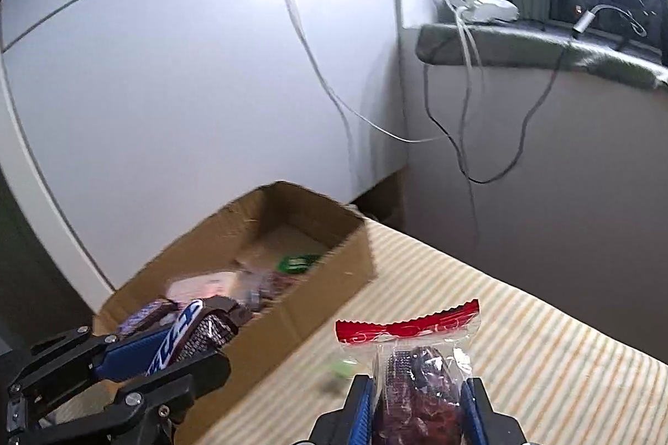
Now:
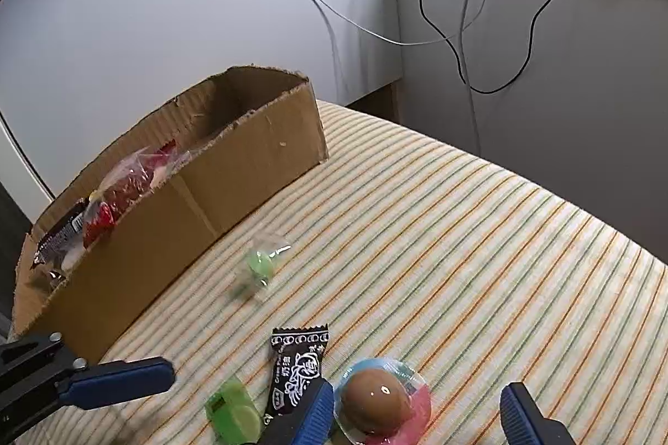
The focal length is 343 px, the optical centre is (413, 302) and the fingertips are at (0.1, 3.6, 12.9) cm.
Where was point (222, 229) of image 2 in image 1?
[302, 336]
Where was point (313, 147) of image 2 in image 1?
[366, 272]
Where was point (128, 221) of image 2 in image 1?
[243, 333]
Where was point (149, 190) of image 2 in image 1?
[258, 312]
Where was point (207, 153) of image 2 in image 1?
[302, 287]
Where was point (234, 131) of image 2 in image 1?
[320, 269]
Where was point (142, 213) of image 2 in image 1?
[253, 328]
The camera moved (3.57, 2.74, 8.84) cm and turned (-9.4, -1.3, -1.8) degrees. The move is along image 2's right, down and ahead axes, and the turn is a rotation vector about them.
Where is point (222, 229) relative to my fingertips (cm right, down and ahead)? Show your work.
Same point in image 1: (302, 336)
Lens distortion: too large to triangulate
Estimated depth ≈ 18.9 cm
Right of the camera ≈ -12.1 cm
Down from the camera ≈ -4.6 cm
Offset = (right, down, depth) − fingertips = (-12.1, -4.6, 18.9) − (0.1, 3.6, 12.9) = (-12.2, -8.2, 6.0) cm
Between the fingers? no
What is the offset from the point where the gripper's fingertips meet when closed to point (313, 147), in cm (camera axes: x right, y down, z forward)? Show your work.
Same point in image 1: (366, 272)
Lens distortion: too large to triangulate
Estimated depth ≈ 21.0 cm
Right of the camera ≈ -6.8 cm
Down from the camera ≈ -10.6 cm
Offset = (right, down, depth) − fingertips = (-6.8, -10.6, 21.0) − (0.1, 3.6, 12.9) = (-6.9, -14.2, 8.1) cm
Between the fingers? no
